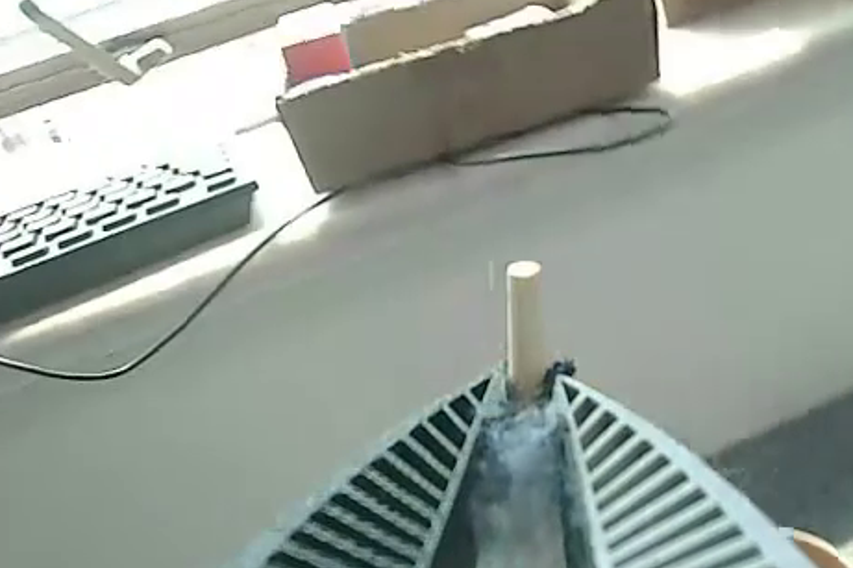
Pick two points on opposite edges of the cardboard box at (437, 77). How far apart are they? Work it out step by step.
True size ≈ 18.5 cm
Endpoints: (283, 123), (654, 13)
Size in pixels = √((654 - 283)² + (123 - 13)²) = 387 px
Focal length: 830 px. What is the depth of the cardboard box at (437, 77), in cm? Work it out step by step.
Depth = focal length × true size / size in pixels = 830 × 18.5 / 387 = 39.7 cm
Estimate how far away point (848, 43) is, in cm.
46.8
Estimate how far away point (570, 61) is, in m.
0.411
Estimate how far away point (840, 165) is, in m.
0.512
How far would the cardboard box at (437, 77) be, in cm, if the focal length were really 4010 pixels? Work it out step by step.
Depth = focal length × true size / size in pixels = 4010 × 18.5 / 387 = 191.7 cm
